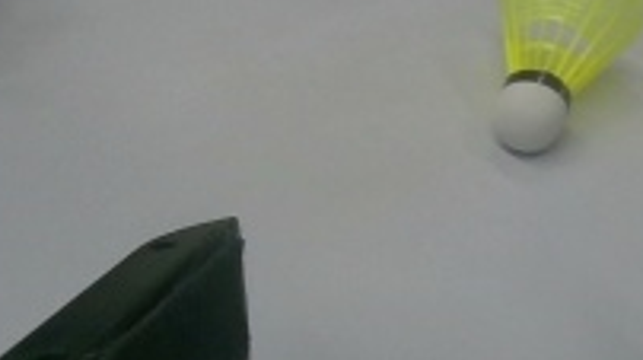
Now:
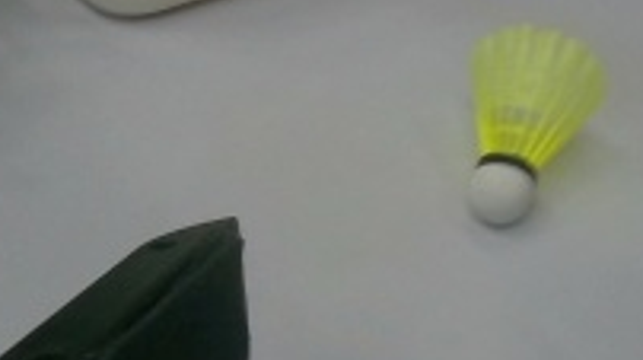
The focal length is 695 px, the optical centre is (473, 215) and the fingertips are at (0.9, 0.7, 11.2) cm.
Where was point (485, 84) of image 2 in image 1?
out of view
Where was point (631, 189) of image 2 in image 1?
out of view
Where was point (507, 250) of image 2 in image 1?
[534, 181]
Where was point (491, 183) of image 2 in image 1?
[519, 102]
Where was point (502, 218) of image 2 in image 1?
[530, 144]
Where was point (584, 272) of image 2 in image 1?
[622, 203]
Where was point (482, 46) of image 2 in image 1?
out of view
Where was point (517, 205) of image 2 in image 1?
[547, 130]
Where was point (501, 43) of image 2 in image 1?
out of view
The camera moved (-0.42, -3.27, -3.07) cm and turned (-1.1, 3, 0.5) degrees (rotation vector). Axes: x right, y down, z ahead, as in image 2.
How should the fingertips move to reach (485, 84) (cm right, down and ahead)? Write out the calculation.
In image 1: out of view, so can't triangulate
Depth by eye ~ 30.5 cm
Right of the camera = (x - centre x) * depth / focal length = (485 - 473) * 30.5 / 695 = 0.5 cm
Down from the camera = (y - centre y) * depth / focal length = (84 - 215) * 30.5 / 695 = -5.7 cm
Offset = (right, down, depth) - fingertips = (0.5, -5.7, 30.5) - (0.9, 0.7, 11.2) = (-0.4, -6.4, 19.3) cm
Between the fingers? no
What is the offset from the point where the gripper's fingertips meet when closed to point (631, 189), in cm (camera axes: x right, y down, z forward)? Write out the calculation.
In image 1: out of view, so can't triangulate
Depth by eye ~ 31.9 cm
Right of the camera = (x - centre x) * depth / focal length = (631 - 473) * 31.9 / 695 = 7.3 cm
Down from the camera = (y - centre y) * depth / focal length = (189 - 215) * 31.9 / 695 = -1.2 cm
Offset = (right, down, depth) - fingertips = (7.3, -1.2, 31.9) - (0.9, 0.7, 11.2) = (6.4, -1.9, 20.7) cm
Between the fingers? no
